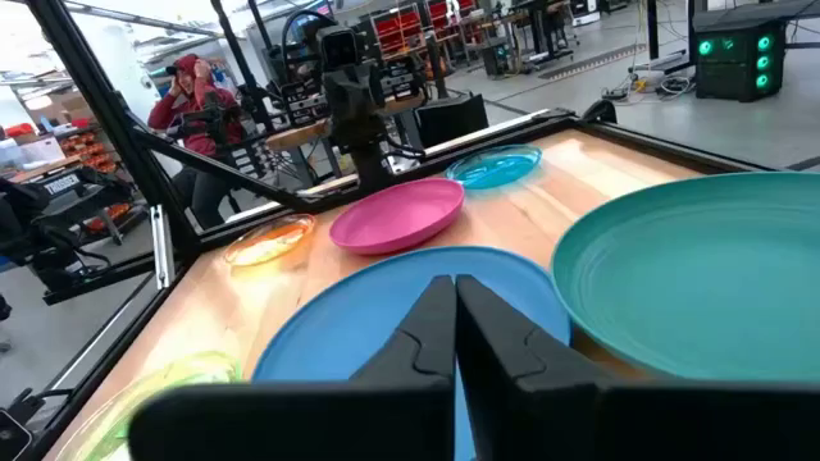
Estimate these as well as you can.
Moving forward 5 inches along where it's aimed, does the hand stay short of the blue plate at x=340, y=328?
Yes.

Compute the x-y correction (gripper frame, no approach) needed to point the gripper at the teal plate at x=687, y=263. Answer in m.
Go 0.21 metres to the right and 0.09 metres down.

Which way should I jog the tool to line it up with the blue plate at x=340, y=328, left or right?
Hmm, left.

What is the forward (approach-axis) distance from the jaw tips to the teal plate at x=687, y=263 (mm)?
About 211 millimetres, forward only.

